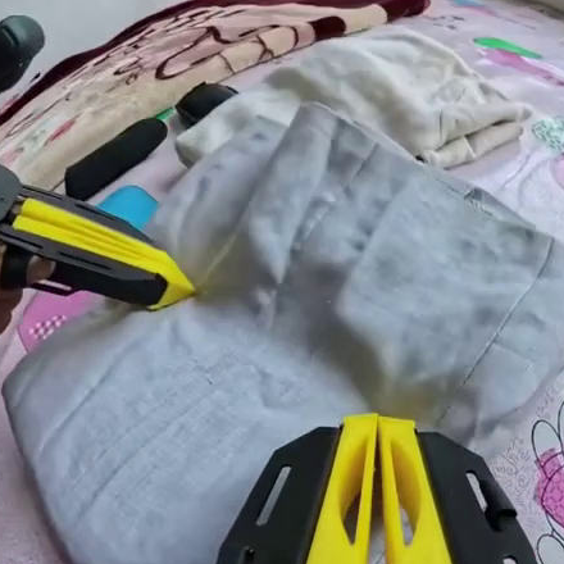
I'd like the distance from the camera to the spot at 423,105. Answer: ~37.3 centimetres.
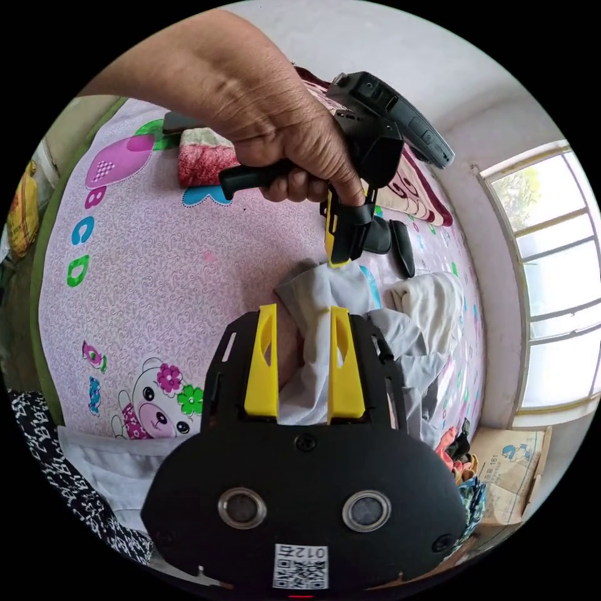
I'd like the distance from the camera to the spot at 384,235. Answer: ~36.0 centimetres.
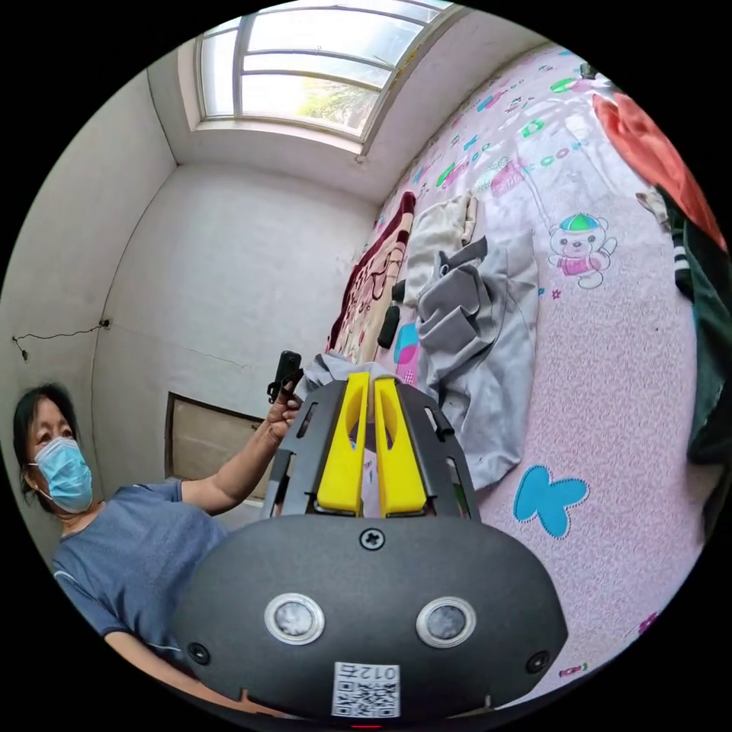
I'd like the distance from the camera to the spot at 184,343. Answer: ~159.0 centimetres.
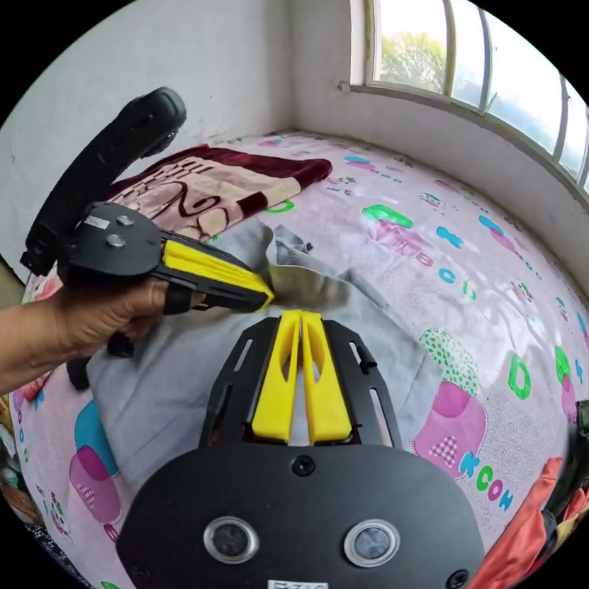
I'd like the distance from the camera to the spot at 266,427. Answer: ~5.7 centimetres.
